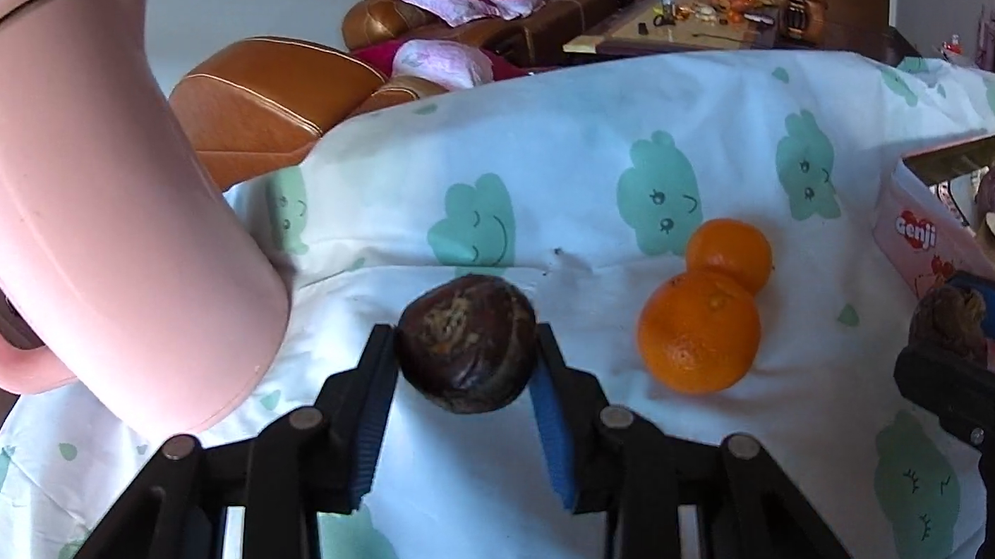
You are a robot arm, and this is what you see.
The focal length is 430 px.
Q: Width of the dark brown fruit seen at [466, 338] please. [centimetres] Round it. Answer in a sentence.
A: The true width of the dark brown fruit seen at [466, 338] is 4 centimetres.
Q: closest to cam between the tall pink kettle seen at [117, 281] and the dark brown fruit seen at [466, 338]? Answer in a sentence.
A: Checking the tall pink kettle seen at [117, 281] against the dark brown fruit seen at [466, 338], the one with less depth is the dark brown fruit.
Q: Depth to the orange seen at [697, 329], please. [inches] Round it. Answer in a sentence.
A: The camera sees the orange seen at [697, 329] at a depth of 5 inches.
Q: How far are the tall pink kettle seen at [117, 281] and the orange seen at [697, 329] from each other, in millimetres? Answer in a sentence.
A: Going straight from the tall pink kettle seen at [117, 281] to the orange seen at [697, 329] covers 219 millimetres.
